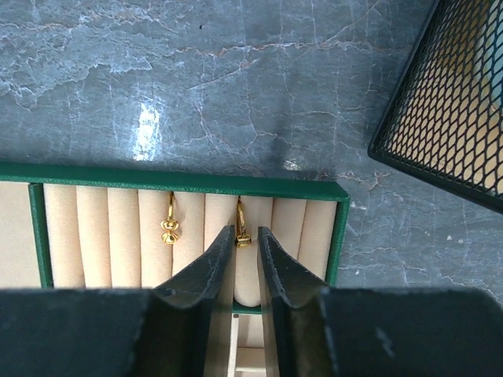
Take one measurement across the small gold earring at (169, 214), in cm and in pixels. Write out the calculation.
Physical size ≈ 2.5 cm
Opposite edges: (169, 192), (169, 244)
Apparent size = 244 - 192 = 52 px
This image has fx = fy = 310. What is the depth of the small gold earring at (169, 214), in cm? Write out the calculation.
Depth = focal length · physical size / apparent size = 310 · 2.5 / 52 = 14.9 cm
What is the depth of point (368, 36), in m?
0.144
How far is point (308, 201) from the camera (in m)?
0.151
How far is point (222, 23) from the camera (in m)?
0.142
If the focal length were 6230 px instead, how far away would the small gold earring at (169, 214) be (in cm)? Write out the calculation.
Depth = focal length · physical size / apparent size = 6230 · 2.5 / 52 = 299.5 cm
